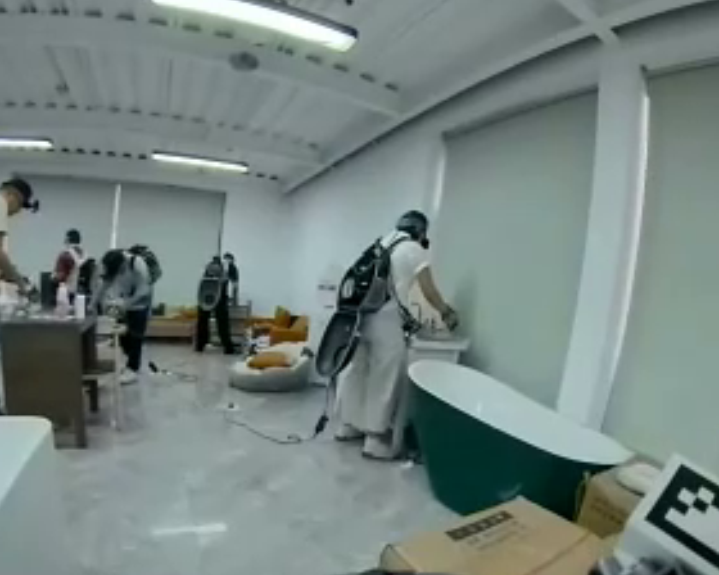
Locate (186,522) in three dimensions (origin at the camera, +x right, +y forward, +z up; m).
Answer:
(-0.759, 1.366, -0.961)

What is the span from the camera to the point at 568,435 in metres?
1.74

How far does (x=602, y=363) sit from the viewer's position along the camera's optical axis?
1.82m

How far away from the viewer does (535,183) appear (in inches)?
101.36

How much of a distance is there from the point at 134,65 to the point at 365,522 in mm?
4032

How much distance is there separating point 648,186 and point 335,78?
98.72 inches

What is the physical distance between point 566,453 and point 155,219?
525.1 centimetres

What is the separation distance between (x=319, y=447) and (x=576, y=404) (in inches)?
63.93

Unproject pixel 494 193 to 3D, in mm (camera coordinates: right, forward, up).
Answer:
(1005, 2902, 735)

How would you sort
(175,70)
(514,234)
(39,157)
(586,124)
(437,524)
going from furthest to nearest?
1. (39,157)
2. (175,70)
3. (514,234)
4. (586,124)
5. (437,524)

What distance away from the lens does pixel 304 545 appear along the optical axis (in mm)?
1326

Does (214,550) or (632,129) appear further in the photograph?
(632,129)

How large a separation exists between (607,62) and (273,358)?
11.831 ft

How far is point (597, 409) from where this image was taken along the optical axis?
1820mm

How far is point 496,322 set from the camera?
272.1 cm

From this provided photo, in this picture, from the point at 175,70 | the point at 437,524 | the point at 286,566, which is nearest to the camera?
the point at 286,566

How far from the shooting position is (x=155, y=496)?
4.997 ft

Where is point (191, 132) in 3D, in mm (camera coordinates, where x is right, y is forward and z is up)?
(-1944, 4428, 1879)

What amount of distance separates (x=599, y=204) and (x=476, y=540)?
6.213ft

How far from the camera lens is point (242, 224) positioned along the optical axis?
5.28 m

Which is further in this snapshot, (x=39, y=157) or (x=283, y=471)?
(x=39, y=157)

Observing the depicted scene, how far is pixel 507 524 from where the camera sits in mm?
901
